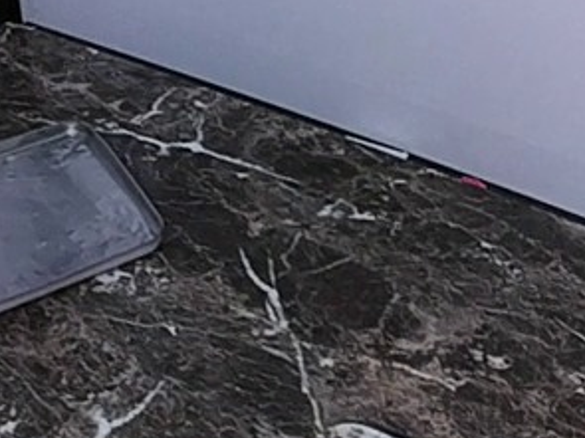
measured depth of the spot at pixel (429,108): 57.1 centimeters
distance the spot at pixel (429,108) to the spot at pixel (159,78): 26.9 centimeters
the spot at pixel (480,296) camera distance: 45.7 centimeters
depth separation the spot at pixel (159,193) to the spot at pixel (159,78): 13.2 centimeters
